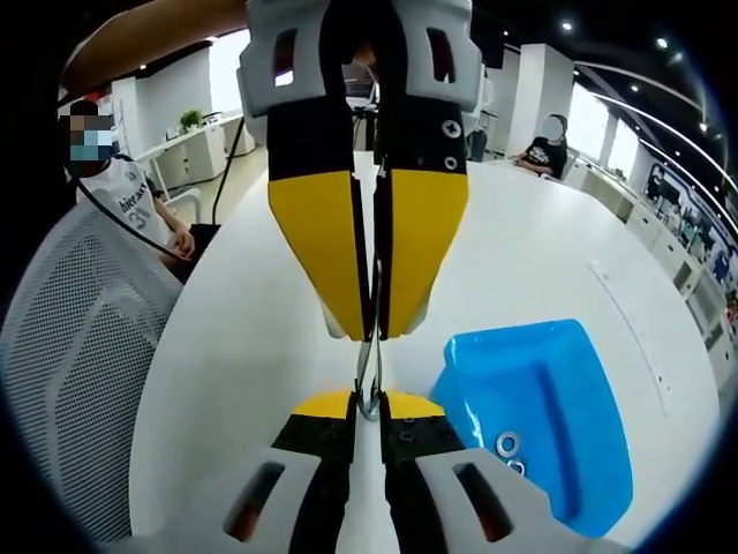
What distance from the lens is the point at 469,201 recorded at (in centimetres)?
38.4

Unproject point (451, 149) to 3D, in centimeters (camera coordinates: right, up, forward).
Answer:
(2.1, 3.4, 5.4)

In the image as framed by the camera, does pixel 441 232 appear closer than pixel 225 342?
Yes

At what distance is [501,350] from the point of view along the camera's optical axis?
5.52 inches

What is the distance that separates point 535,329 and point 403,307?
123mm

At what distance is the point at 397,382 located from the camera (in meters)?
0.161

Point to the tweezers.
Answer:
(363,361)

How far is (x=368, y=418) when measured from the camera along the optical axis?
0.138m

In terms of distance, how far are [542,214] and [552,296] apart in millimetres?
261

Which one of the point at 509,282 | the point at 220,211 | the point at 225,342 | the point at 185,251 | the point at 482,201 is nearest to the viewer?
the point at 225,342

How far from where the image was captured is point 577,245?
0.321m

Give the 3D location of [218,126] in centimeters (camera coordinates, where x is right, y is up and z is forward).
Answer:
(-202.1, 206.9, 227.9)

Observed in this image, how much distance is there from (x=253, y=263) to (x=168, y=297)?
10.7 cm

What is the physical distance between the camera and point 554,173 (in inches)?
55.25

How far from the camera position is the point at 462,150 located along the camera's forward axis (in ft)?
0.178

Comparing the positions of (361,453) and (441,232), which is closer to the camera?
(441,232)

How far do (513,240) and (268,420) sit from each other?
35.8 cm

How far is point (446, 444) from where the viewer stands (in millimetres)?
62
